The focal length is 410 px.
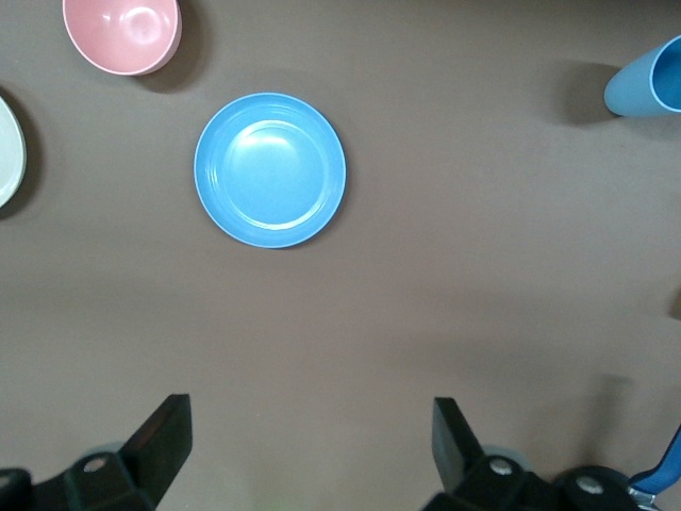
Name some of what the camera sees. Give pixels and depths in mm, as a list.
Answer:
- sky-blue plate [269,170]: 552 mm

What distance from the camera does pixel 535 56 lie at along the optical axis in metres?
0.517

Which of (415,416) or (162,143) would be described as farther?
(415,416)

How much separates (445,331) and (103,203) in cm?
51.3

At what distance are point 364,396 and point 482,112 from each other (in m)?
0.429

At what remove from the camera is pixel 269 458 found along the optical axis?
0.636 metres

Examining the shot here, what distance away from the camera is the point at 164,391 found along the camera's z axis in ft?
2.037

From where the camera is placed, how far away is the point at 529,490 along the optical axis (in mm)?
100

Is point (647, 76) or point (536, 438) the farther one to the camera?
point (536, 438)

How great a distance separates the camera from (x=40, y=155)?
0.562m

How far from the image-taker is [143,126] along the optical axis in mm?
550

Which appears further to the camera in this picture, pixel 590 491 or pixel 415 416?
pixel 415 416

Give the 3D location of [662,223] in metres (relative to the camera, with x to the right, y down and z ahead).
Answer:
(0.430, -0.046, 0.549)

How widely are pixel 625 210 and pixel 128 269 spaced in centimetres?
69.3

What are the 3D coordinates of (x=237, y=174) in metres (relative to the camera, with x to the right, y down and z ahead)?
(-0.142, -0.112, 0.554)

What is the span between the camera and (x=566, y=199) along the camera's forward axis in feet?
1.798

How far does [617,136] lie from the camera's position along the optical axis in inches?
20.91

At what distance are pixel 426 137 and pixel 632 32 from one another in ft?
0.923
